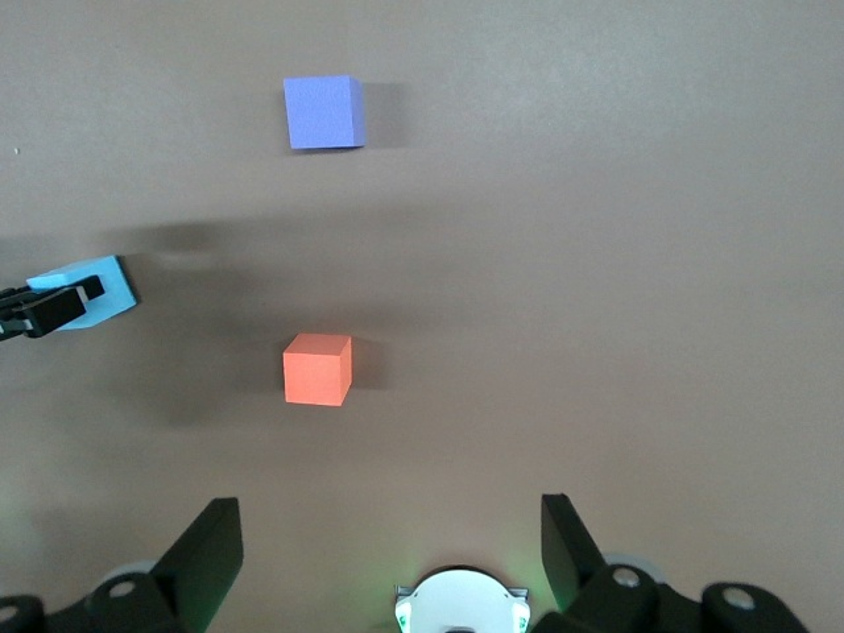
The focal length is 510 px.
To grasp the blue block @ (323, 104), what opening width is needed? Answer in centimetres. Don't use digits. Seven centimetres.
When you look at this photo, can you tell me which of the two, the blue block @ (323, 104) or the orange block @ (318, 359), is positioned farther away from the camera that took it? The orange block.
